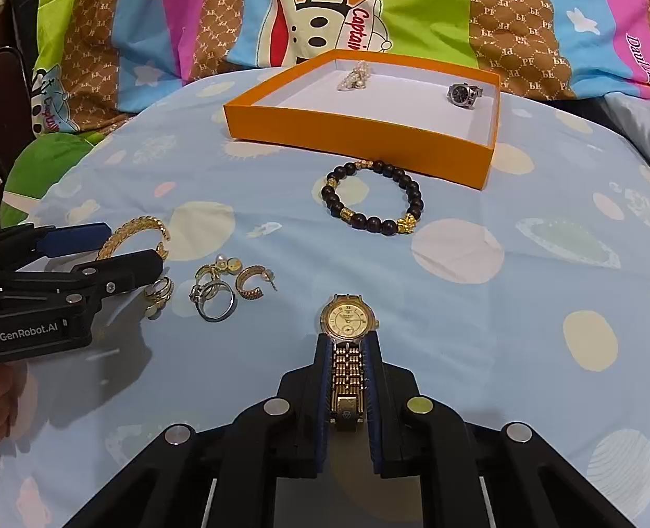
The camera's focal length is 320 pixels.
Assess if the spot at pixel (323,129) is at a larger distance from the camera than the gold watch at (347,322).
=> yes
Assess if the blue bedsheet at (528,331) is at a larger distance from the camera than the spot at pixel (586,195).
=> no
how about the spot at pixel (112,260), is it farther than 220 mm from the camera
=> no
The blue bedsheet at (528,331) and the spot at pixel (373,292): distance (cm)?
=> 7.5 cm
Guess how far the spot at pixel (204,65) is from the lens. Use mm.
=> 491 mm
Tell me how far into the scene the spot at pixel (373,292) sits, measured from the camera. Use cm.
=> 14.5 cm
